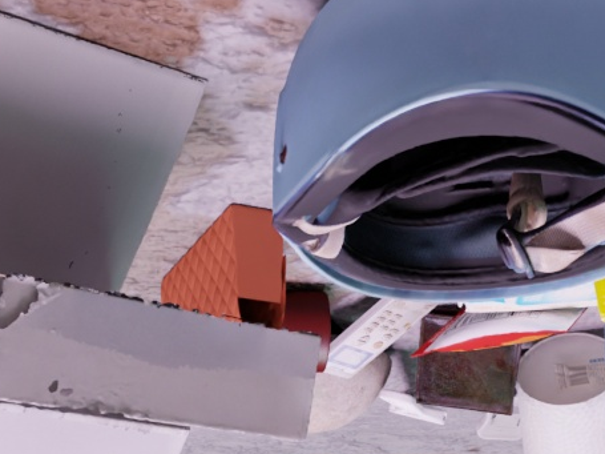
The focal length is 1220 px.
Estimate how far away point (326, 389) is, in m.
1.197
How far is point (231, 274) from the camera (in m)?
0.959
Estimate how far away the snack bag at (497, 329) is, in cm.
106.2
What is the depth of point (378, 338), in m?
1.117
